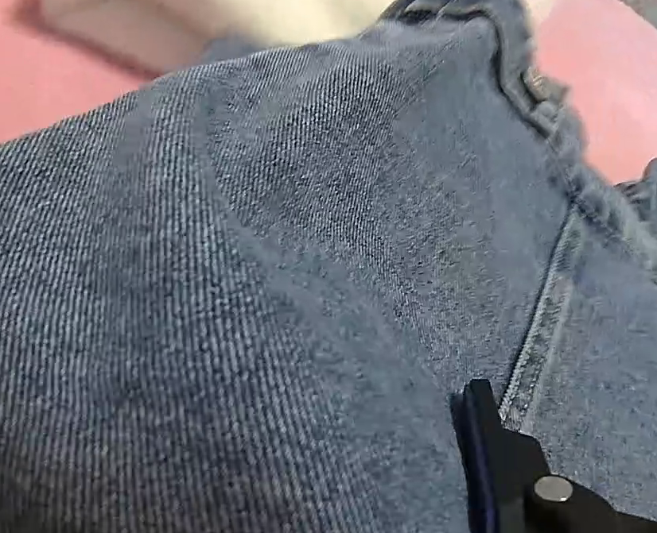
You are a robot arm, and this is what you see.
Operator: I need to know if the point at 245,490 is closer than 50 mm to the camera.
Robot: No.
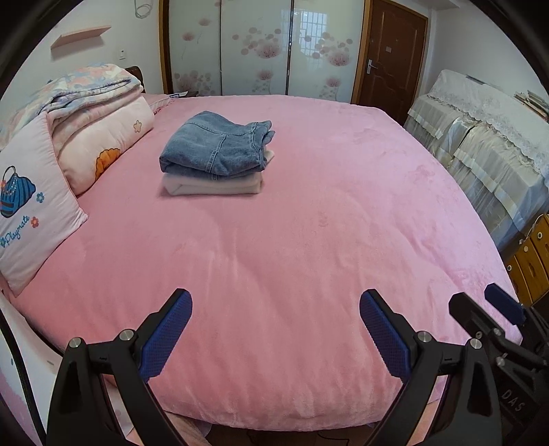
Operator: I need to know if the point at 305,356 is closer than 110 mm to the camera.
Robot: No.
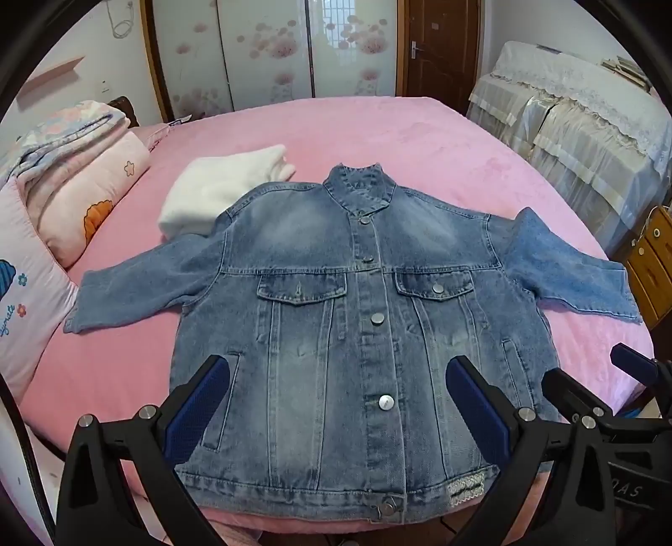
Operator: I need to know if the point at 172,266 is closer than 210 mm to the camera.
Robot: No.
